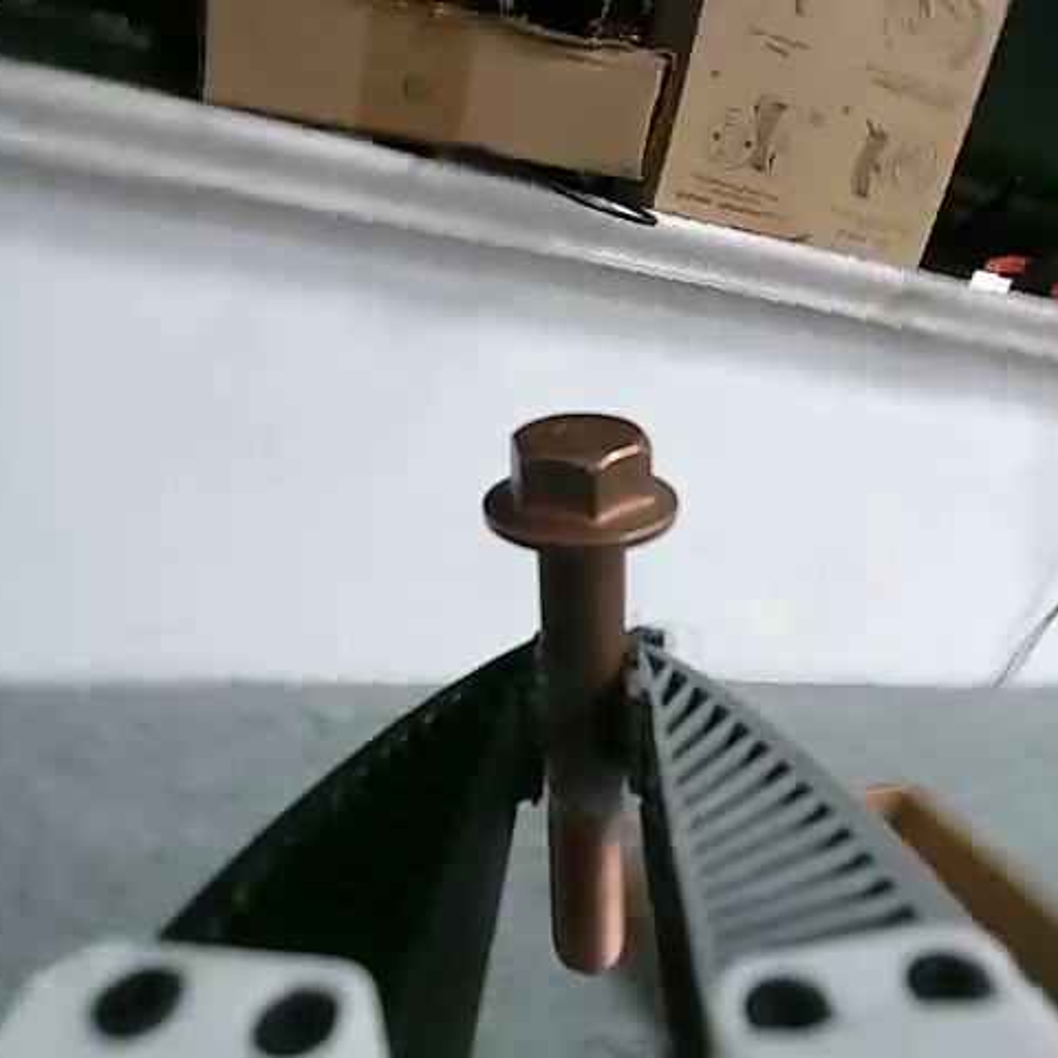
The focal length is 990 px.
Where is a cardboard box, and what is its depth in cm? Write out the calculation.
Position in the image: (404, 71)
Opposite edges: (209, 33), (653, 115)
Apparent size = √((653 − 209)² + (115 − 33)²) = 452 px
Physical size ≈ 18.8 cm
Depth = focal length × physical size / apparent size = 990 × 18.8 / 452 = 41.2 cm
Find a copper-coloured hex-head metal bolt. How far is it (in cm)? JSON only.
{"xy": [580, 497], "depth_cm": 10.6}
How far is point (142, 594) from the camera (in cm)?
45.5
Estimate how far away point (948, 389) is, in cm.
61.1
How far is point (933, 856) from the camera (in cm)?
45.6
